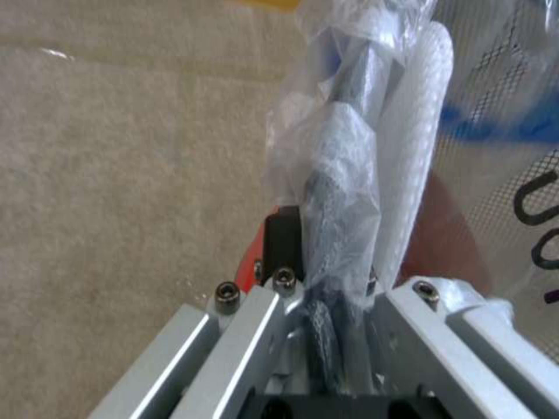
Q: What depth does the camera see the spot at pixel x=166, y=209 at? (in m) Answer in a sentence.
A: The estimated depth of the spot at pixel x=166, y=209 from the camera is 0.490 m.
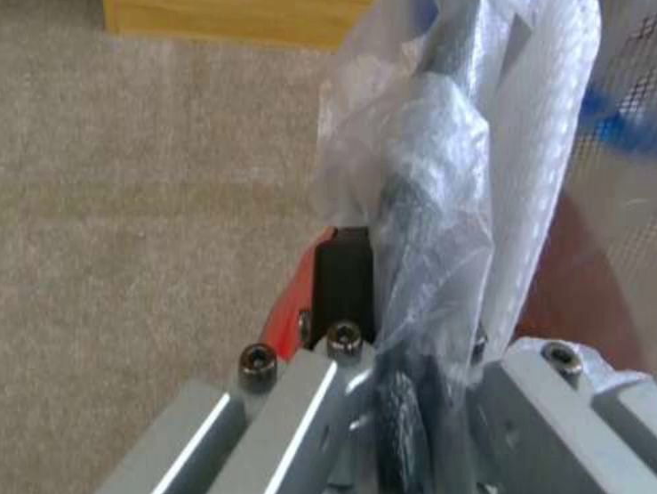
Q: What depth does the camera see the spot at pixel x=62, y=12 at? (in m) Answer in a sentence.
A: The estimated depth of the spot at pixel x=62, y=12 from the camera is 0.646 m.
